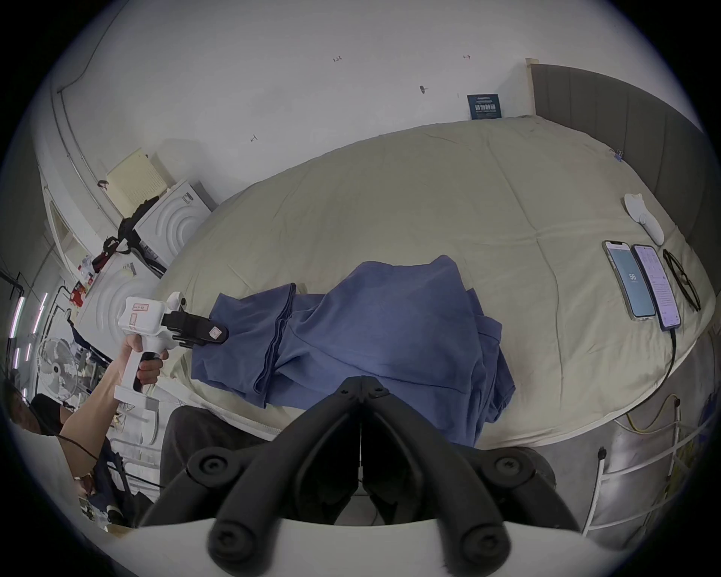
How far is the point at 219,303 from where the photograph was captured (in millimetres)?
364

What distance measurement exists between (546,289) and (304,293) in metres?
0.351

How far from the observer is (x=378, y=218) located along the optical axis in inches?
15.51

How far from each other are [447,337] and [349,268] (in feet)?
0.679

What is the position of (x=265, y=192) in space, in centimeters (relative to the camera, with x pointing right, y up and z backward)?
(-43.7, 44.2, -85.0)

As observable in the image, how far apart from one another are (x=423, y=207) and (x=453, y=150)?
315 millimetres

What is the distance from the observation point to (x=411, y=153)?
0.564 meters

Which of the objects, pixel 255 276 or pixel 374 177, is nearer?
pixel 255 276

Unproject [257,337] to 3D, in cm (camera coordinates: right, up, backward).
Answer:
(-15.4, -7.2, -28.7)

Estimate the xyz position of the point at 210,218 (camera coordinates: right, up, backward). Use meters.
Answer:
(-0.915, 0.430, -1.043)

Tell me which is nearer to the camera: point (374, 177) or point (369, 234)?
point (369, 234)

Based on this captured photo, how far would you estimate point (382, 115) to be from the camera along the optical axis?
33.60 inches

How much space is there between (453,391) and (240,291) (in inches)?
17.05

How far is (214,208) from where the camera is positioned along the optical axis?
1415 mm

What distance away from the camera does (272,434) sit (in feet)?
0.835

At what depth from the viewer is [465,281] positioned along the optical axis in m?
0.255

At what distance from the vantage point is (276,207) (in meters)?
0.638

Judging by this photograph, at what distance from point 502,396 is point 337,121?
4.129 ft

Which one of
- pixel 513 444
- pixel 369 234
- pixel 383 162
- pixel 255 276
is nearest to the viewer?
pixel 513 444

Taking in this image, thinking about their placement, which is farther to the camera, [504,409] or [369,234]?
[369,234]

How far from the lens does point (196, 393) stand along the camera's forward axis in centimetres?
33.0

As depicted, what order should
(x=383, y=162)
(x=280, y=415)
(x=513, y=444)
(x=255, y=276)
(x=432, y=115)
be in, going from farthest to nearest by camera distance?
1. (x=432, y=115)
2. (x=383, y=162)
3. (x=255, y=276)
4. (x=280, y=415)
5. (x=513, y=444)

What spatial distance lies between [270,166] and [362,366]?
1.381 metres
